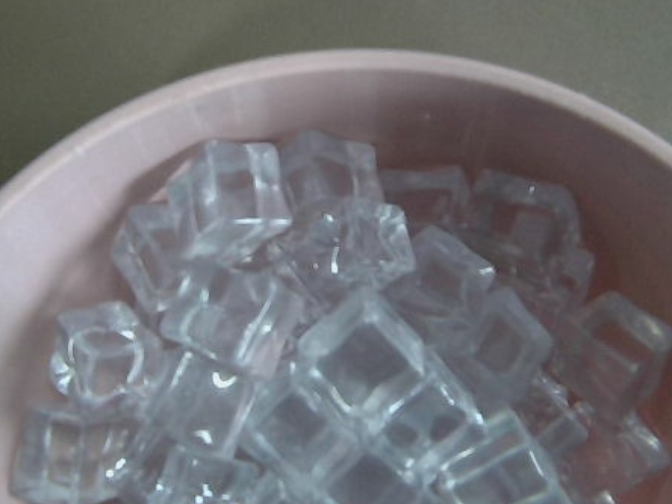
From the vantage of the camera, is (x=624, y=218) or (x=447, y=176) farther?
(x=447, y=176)

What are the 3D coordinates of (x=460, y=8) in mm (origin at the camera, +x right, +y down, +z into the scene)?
(39, -76, 216)

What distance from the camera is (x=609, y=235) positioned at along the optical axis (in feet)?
0.570

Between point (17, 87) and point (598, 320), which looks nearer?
point (598, 320)

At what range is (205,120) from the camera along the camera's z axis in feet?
0.472

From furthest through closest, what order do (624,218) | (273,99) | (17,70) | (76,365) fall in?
(17,70), (76,365), (624,218), (273,99)

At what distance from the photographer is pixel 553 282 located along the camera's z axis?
185 mm

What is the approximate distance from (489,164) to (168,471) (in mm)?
112

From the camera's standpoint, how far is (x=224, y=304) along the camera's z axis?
0.561ft

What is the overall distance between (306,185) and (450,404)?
6.4 centimetres

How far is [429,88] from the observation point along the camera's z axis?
135 millimetres

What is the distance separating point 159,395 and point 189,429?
0.011 metres

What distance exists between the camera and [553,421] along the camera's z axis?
0.610 ft

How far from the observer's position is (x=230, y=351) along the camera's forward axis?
0.563 ft

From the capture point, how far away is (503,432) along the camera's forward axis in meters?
0.175

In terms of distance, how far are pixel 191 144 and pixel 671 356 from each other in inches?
5.21

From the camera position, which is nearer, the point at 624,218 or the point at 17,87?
the point at 624,218

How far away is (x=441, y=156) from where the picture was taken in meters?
0.180

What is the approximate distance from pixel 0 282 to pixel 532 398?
13.1 cm

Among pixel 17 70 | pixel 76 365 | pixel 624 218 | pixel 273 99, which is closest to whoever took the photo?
pixel 273 99

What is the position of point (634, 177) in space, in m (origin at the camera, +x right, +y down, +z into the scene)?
(0.061, -0.015, 0.143)

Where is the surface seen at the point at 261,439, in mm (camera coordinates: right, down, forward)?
(-19, 47, 176)

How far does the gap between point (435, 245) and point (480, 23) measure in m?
0.082
